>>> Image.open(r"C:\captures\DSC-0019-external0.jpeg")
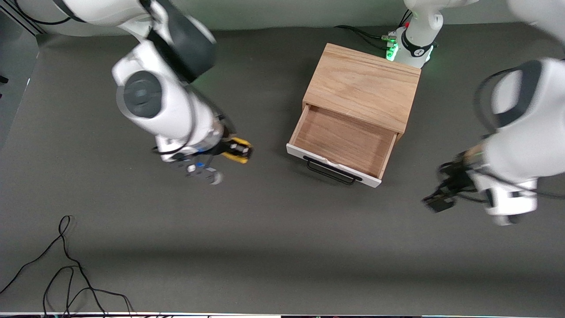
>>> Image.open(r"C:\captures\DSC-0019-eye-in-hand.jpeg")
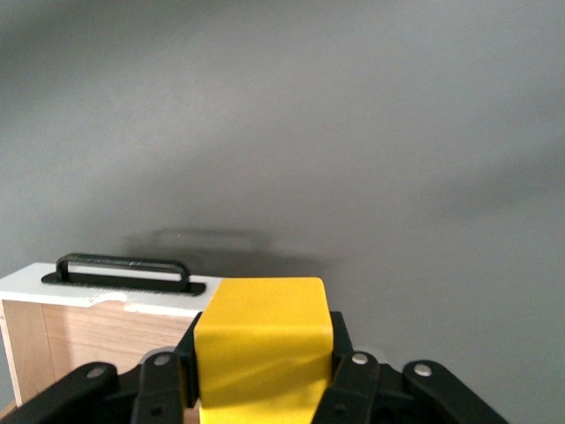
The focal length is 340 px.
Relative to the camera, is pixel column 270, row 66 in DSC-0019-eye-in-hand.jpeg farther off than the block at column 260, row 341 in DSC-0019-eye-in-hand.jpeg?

yes

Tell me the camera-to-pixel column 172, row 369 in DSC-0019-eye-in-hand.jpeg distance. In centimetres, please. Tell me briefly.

Looks like 11 cm.

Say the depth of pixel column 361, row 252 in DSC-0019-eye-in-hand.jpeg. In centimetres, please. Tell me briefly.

Looks like 50 cm.

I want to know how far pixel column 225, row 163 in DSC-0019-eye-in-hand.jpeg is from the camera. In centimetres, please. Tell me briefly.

Estimated at 48 cm.

